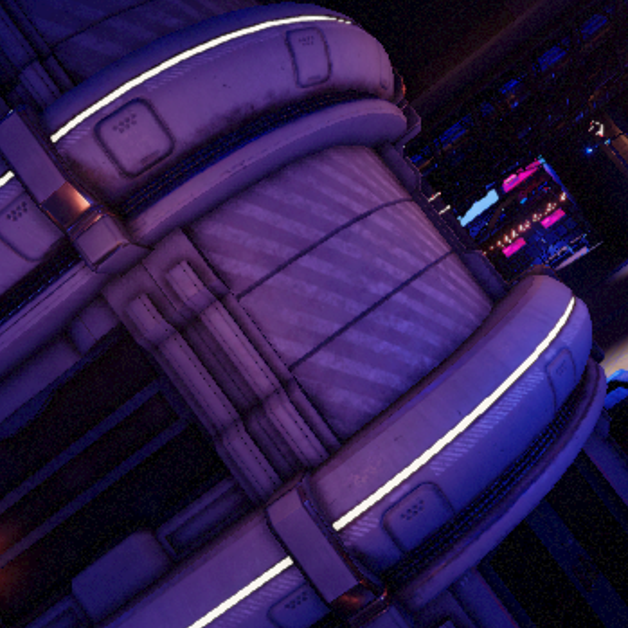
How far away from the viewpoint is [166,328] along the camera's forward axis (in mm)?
6390

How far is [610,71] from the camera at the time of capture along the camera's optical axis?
60.6 feet

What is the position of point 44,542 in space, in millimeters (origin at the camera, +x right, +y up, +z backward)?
(-3341, -2842, -7117)

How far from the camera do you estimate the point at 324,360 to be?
651 cm

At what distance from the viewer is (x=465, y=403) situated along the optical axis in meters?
5.70

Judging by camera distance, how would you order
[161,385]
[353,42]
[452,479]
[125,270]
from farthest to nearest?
[353,42] > [161,385] > [125,270] > [452,479]

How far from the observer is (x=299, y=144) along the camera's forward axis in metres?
6.68

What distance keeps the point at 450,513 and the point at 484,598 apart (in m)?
1.60

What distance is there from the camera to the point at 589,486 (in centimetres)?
811

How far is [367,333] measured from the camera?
6677 mm

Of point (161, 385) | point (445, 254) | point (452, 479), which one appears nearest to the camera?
point (452, 479)

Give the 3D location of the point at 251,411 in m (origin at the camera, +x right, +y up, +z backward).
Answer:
(-0.70, -1.09, -6.43)

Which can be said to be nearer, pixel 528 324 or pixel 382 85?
pixel 528 324

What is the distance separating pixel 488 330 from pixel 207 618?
13.9 ft

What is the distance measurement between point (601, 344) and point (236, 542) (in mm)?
18897

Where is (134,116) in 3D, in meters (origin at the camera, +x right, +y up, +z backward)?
(-1.79, 1.96, -5.77)

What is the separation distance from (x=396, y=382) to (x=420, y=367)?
35 cm

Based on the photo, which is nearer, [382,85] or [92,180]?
[92,180]

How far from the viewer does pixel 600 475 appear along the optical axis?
8.23m

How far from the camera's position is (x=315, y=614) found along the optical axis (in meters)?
5.56

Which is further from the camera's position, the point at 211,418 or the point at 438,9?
the point at 438,9

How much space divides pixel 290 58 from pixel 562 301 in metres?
4.37

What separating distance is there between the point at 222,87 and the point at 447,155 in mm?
13029
